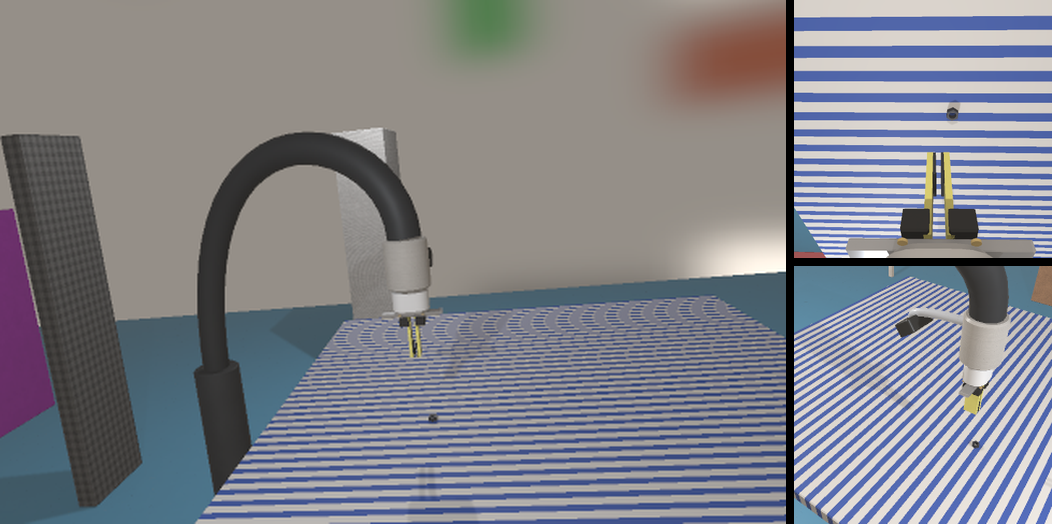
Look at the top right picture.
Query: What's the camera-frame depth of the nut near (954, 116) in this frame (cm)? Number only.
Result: 25
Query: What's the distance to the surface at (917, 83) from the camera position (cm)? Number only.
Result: 23
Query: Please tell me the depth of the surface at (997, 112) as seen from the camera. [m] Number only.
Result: 0.25
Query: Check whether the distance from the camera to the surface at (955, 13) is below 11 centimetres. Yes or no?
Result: No.
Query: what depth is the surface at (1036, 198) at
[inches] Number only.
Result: 13
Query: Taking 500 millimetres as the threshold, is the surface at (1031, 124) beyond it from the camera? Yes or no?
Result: No.
